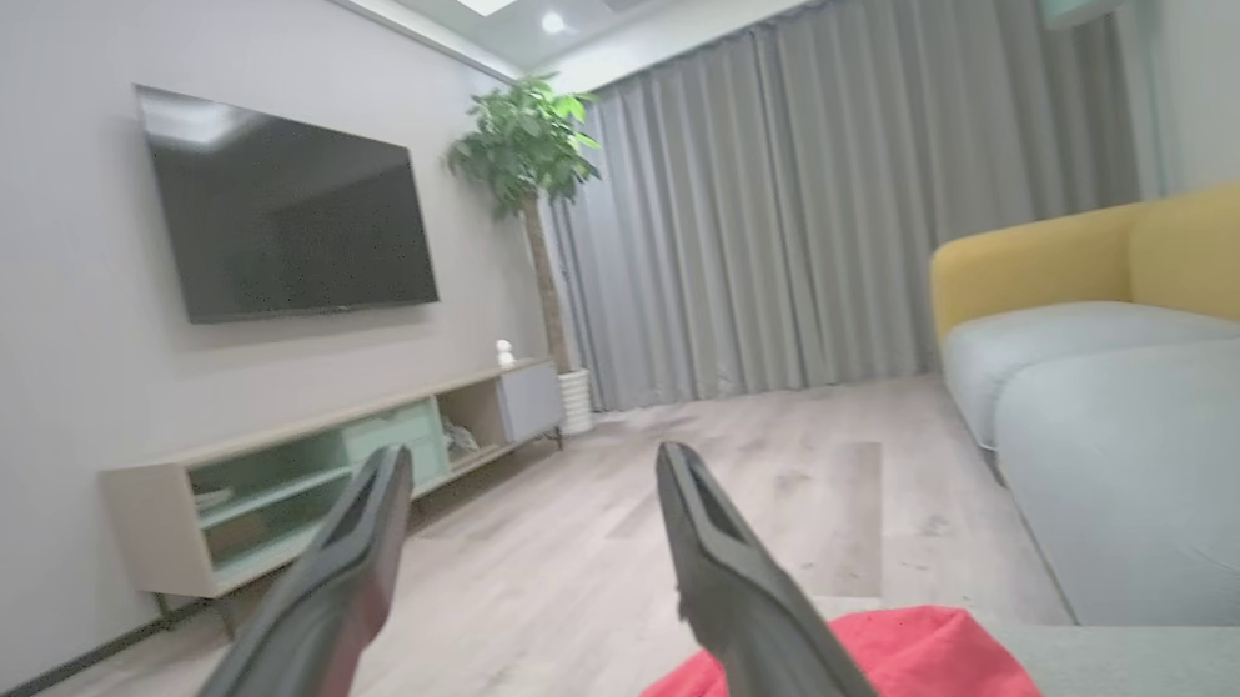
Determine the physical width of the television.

2.4 ft

